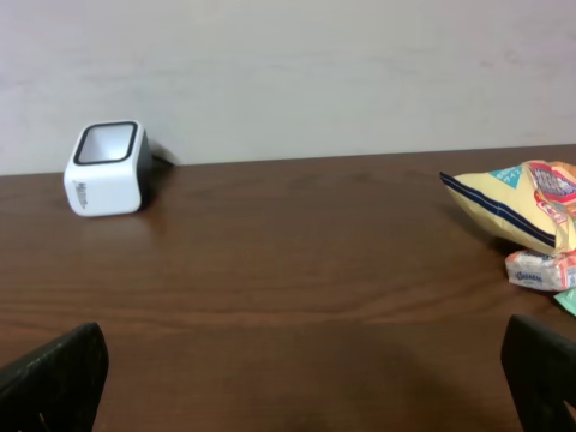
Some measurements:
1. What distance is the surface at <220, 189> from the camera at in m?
0.533 meters.
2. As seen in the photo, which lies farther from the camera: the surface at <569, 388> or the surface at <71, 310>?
The surface at <71, 310>.
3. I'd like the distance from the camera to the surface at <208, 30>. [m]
0.506 meters.
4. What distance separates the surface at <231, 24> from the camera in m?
0.502 meters.
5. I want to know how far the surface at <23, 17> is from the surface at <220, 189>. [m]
0.332 meters.
